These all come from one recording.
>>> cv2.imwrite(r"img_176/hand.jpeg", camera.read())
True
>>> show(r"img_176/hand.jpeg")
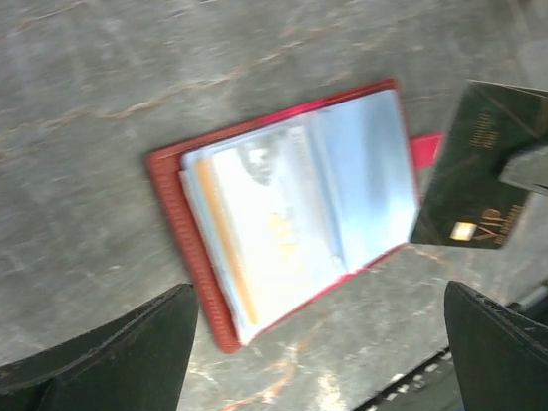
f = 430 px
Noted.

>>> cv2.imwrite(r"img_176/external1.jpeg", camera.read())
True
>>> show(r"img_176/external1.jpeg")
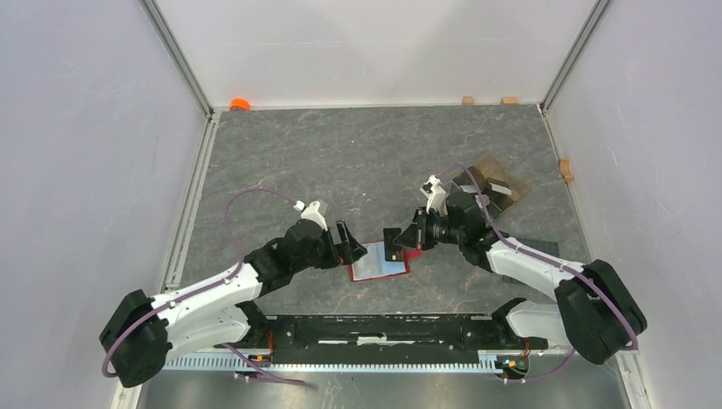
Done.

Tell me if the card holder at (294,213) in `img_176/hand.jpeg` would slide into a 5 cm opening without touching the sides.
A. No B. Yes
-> A
